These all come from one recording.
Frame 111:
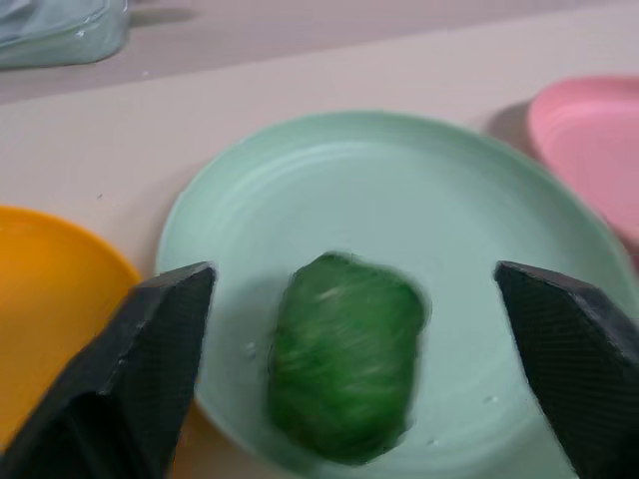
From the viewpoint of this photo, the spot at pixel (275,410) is 11 centimetres away.
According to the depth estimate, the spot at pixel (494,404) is 14 centimetres from the camera.
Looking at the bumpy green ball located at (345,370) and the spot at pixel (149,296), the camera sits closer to the spot at pixel (149,296).
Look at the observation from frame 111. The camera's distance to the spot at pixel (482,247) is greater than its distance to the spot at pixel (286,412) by 8 centimetres.
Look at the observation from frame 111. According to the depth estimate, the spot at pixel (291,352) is 10 centimetres from the camera.
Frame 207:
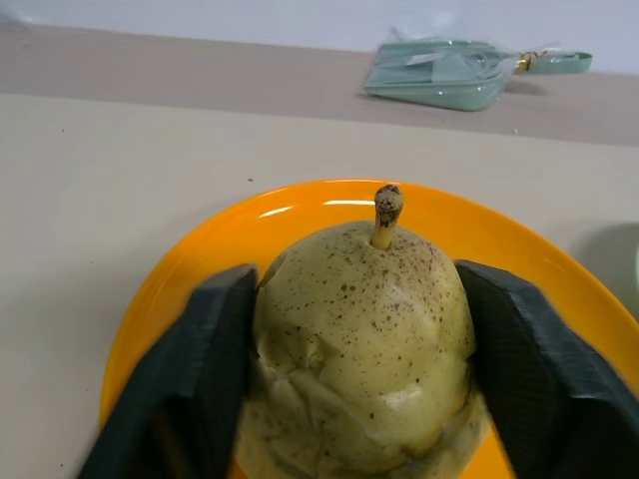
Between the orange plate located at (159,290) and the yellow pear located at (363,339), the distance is 11 centimetres.
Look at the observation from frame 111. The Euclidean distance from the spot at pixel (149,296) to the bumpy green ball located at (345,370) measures 5 centimetres.
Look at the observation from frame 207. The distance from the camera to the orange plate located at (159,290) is 16 centimetres.
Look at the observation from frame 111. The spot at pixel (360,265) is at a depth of 12 centimetres.
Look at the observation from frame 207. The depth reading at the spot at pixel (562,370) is 6 centimetres.
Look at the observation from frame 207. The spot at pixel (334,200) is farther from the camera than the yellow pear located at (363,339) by 14 centimetres.
